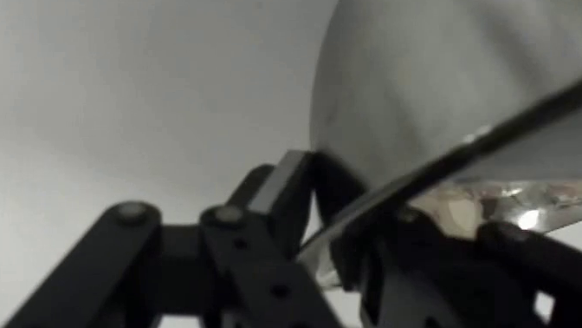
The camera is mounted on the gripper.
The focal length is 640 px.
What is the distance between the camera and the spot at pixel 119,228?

Depth: 5 in.

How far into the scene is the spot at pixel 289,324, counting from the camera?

Close to 4 in.

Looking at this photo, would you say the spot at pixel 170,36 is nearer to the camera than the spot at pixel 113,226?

no

